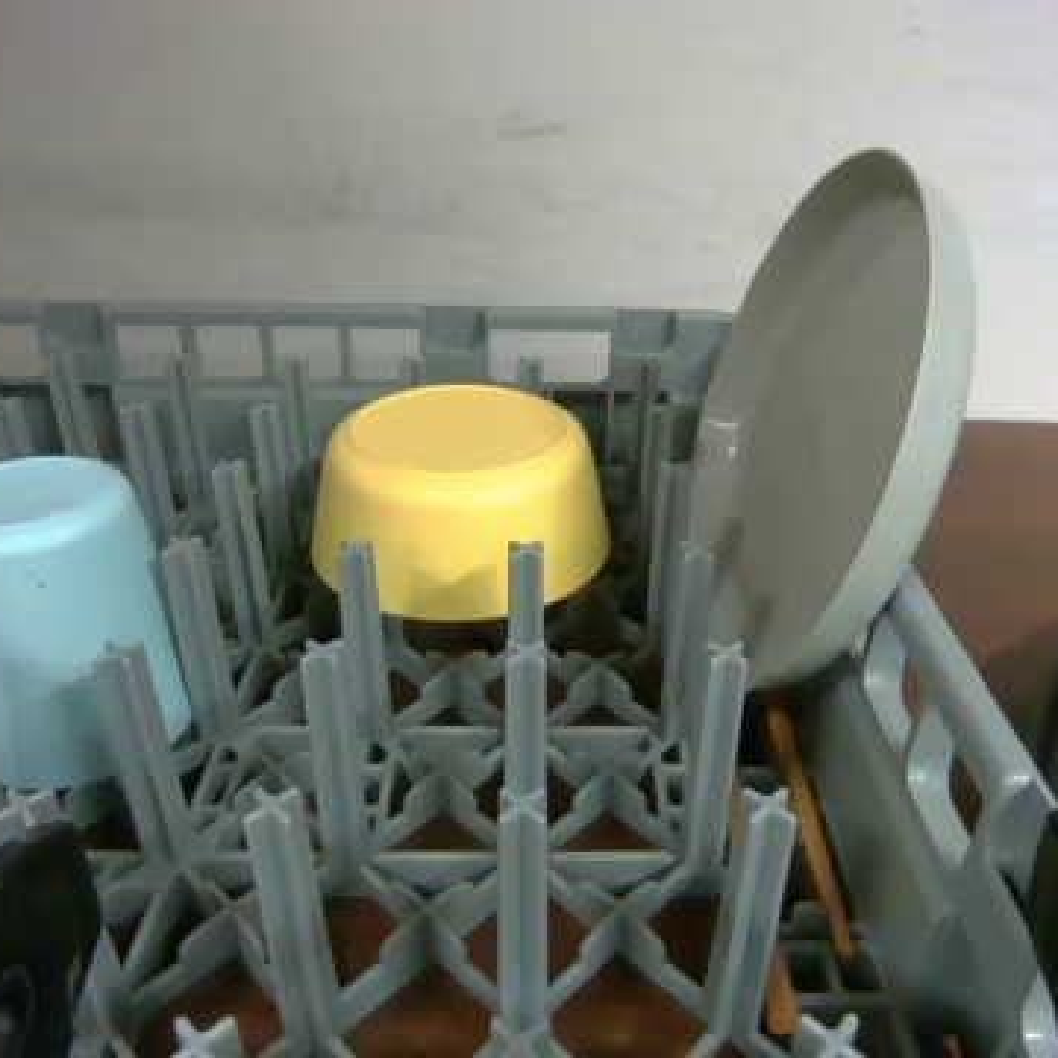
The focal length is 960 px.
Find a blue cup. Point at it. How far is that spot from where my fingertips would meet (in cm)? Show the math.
Where the fingertips would meet: pixel (559, 868), depth ≈ 9.5 cm
Blue cup: pixel (33, 530), depth ≈ 26.1 cm
Ahead = object depth - fingertip depth = 26.1 - 9.5 = 16.6 cm
Right of the fingertips ≈ -14.6 cm
Down from the fingertips ≈ -3.4 cm
Distance = √(ahead² + right² + down²) = √(16.6² + (-14.6)² + (-3.4)²) = 22.4 cm
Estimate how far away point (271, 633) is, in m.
0.381
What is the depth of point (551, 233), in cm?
57.4
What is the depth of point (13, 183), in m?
0.570
